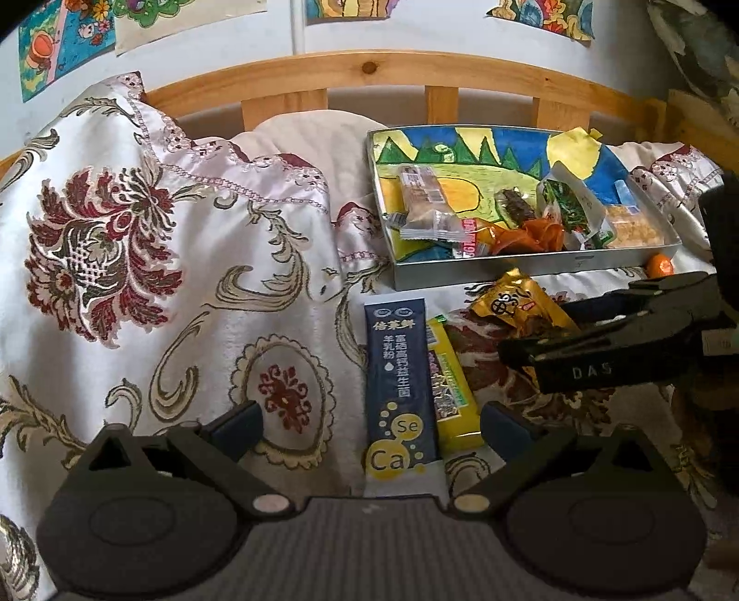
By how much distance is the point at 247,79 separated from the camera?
0.354m

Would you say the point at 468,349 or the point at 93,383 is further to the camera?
the point at 468,349

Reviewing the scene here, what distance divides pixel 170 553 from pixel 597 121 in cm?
72.6

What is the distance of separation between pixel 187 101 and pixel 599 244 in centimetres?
53.7

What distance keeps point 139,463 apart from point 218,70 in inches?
19.36

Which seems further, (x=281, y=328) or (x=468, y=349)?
(x=468, y=349)

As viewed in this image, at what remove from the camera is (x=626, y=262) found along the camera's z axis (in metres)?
0.287

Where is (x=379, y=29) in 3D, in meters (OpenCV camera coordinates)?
(0.012, -0.440, 0.379)

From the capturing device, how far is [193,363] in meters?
0.166

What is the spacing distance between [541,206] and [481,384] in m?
0.233

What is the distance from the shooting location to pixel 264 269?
22.7 centimetres

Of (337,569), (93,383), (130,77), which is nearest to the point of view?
(337,569)

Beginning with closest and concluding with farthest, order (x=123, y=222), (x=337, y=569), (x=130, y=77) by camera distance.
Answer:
(x=337, y=569) → (x=123, y=222) → (x=130, y=77)

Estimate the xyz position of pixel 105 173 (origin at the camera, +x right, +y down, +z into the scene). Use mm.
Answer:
(-233, -129, 211)

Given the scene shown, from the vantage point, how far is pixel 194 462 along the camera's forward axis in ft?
0.228

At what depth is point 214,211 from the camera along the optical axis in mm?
277

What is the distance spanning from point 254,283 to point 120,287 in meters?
0.105

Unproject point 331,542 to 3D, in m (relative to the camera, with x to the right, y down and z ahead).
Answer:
(-0.007, 0.038, 0.049)

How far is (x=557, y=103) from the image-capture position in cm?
41.8

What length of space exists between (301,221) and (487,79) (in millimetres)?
370

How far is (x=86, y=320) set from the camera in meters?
0.168

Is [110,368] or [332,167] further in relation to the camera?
[332,167]

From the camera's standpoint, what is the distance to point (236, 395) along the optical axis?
154mm
